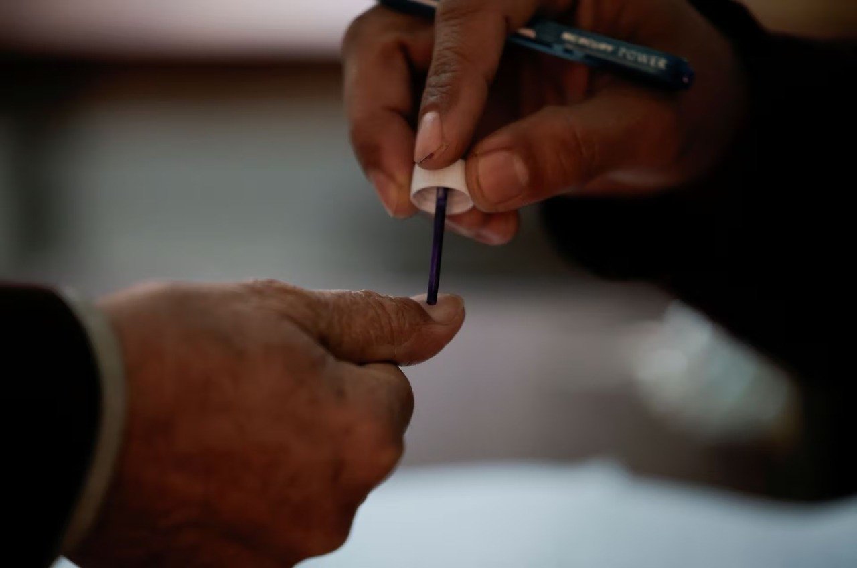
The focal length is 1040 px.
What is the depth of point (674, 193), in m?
0.428
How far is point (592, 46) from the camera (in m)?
0.350
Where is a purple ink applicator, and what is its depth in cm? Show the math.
Position in the image: (440, 204)
Edges: (433, 304), (443, 168)
Apparent span = sqrt((443 - 433)^2 + (304 - 168)^2) = 136 px
Physical span ≈ 4.5 cm
Distance from the camera = focal length * physical span / apparent span = 1040 * 4.5 / 136 = 34.4 cm
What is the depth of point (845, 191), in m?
0.420
